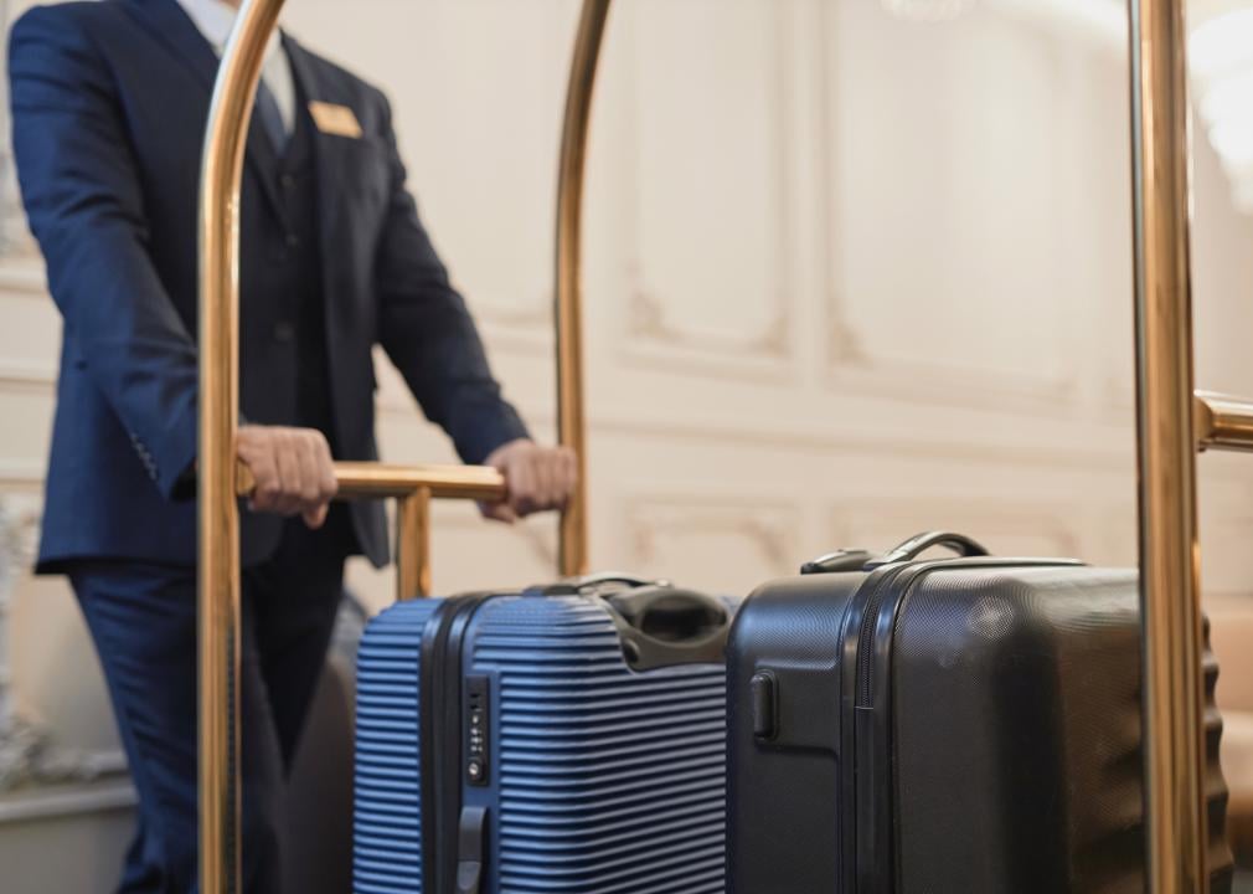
Tell me how wide the blue hardshell suitcase at <541, 741> is. Reply in plain English. 0.37 m wide.
Check whether the width of the combination lock dial is under 0.057 m. Write 1 for yes and 0 for no. 1
Find the real distance, not the image one, between the combination lock dial at <478, 730> and the suitcase handle at <893, 555>. Reply in plain English. Close to 0.47 m.
